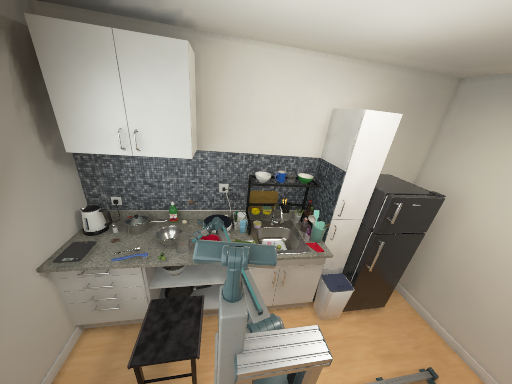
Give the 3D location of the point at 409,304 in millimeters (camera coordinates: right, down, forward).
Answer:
(1862, 1365, 2300)

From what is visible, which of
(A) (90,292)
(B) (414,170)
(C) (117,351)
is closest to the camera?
(A) (90,292)

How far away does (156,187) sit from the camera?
178.3cm

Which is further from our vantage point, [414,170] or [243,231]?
[414,170]

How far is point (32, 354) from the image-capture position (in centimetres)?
125.0

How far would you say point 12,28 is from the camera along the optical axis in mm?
1087

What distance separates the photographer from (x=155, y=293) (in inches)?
70.26

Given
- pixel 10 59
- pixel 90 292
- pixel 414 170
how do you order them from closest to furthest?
pixel 10 59, pixel 90 292, pixel 414 170

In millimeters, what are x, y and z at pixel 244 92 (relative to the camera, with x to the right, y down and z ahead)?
(-96, -831, 1583)

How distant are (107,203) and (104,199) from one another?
4.5 cm

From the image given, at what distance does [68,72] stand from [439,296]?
3636 millimetres

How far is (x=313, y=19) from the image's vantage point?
1032 millimetres

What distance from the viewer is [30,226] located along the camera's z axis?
1.218 meters

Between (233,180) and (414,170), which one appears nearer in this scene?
(233,180)

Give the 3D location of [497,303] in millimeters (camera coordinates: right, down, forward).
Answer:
(2032, 938, 1595)

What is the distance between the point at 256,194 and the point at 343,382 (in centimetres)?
175.1

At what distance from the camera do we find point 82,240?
1538 millimetres

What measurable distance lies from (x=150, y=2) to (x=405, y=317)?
3.521 metres

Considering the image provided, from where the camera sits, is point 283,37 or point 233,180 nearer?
point 283,37

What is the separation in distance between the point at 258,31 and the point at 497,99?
6.882 ft

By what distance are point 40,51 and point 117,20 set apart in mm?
516

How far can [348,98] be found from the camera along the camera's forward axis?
174.9 centimetres

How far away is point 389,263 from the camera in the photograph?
185.6 centimetres
